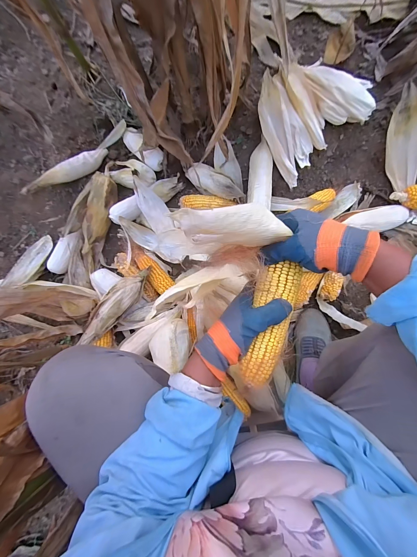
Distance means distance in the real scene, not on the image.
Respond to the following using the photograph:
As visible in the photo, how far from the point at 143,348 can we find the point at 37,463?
0.320m

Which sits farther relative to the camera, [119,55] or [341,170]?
[341,170]

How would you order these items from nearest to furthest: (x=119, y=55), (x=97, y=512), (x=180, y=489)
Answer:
(x=97, y=512), (x=180, y=489), (x=119, y=55)

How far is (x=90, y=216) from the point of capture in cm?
65.0

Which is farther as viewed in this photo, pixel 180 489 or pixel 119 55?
pixel 119 55

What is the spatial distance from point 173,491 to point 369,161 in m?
0.857

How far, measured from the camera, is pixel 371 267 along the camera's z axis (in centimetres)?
25.5

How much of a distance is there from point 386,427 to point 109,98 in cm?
100.1

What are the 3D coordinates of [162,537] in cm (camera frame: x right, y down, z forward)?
(-4.1, 22.8, 21.4)

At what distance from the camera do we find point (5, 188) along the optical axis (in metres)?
0.744

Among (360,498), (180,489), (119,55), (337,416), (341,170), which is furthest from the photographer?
(341,170)

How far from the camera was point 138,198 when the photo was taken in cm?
63.9

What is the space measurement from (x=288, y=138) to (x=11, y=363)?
79.0cm

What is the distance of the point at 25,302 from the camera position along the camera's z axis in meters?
0.366

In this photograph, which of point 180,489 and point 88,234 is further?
point 88,234

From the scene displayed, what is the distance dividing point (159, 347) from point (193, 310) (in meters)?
0.135

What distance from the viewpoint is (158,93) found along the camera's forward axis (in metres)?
0.489

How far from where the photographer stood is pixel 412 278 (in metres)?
0.226

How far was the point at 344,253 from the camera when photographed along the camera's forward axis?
0.264 meters

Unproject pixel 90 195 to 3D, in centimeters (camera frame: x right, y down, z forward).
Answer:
(-31.6, -22.2, 65.2)

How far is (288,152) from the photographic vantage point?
0.648 metres

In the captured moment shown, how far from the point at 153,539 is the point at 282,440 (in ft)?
0.748

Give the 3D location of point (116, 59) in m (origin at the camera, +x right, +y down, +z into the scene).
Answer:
(-0.143, -0.340, 0.378)
